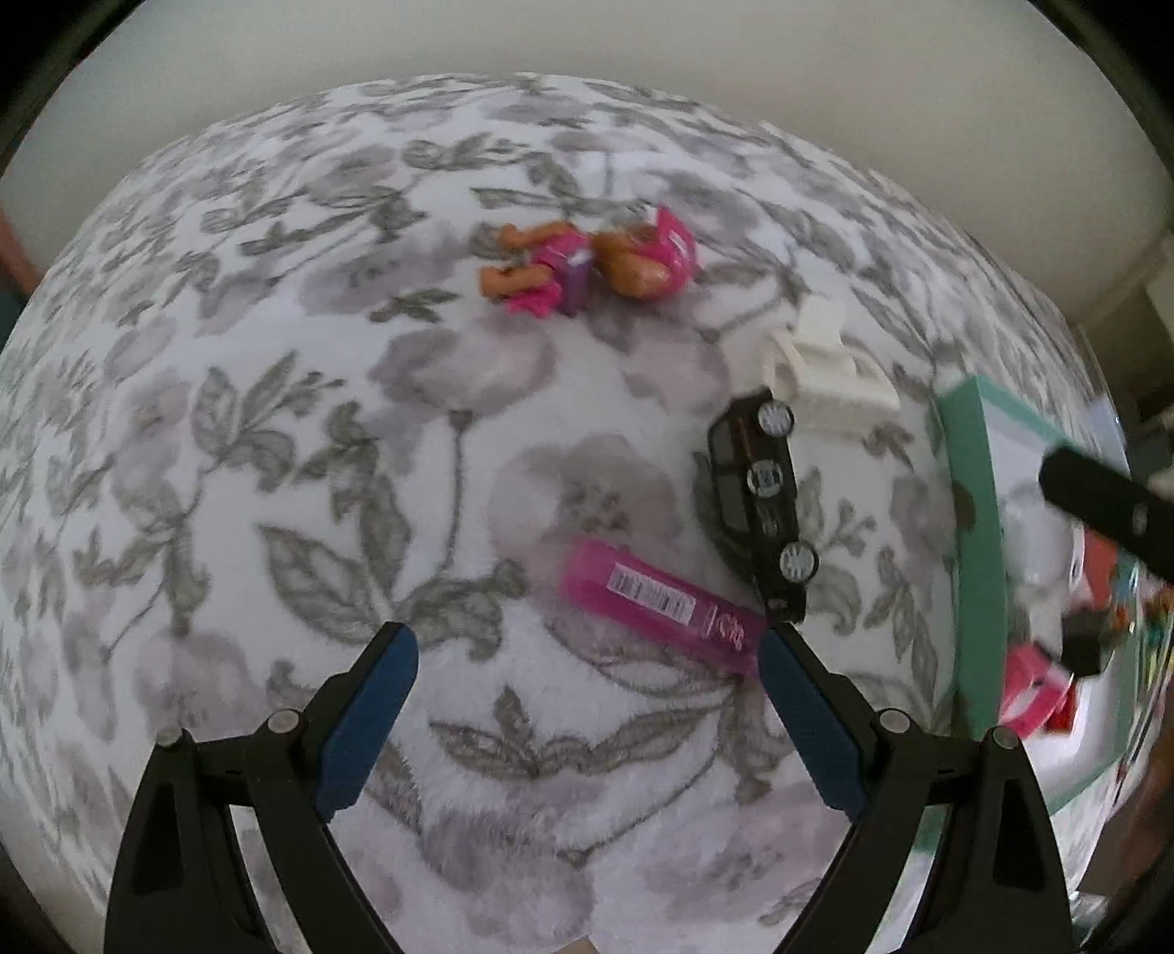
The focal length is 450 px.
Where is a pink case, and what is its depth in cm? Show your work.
Pixel: (665, 606)
Endpoints: (652, 640), (680, 579)
Apparent size = √((680 - 652)² + (640 - 579)²) = 67 px
True size ≈ 2.0 cm
Distance from the camera = focal length · true size / apparent size = 450 · 2.0 / 67 = 13.4 cm
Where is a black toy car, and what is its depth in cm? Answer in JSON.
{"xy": [760, 500], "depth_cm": 12.2}
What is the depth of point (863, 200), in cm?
23.9
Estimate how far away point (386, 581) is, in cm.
12.9
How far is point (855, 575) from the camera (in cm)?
14.8
